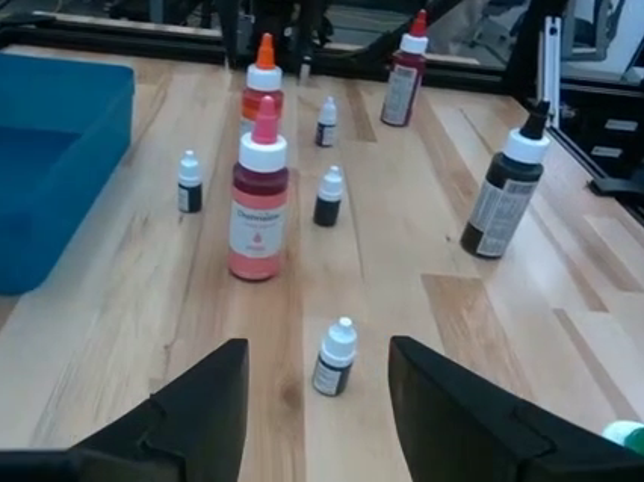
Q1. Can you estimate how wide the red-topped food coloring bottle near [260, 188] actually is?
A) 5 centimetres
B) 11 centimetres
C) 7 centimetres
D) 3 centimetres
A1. D) 3 centimetres

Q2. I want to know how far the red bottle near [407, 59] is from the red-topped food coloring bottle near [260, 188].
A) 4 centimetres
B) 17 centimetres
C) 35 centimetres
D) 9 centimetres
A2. C) 35 centimetres

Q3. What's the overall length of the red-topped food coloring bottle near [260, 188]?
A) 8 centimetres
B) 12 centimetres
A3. B) 12 centimetres

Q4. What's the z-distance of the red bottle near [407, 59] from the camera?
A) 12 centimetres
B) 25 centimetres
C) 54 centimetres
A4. C) 54 centimetres

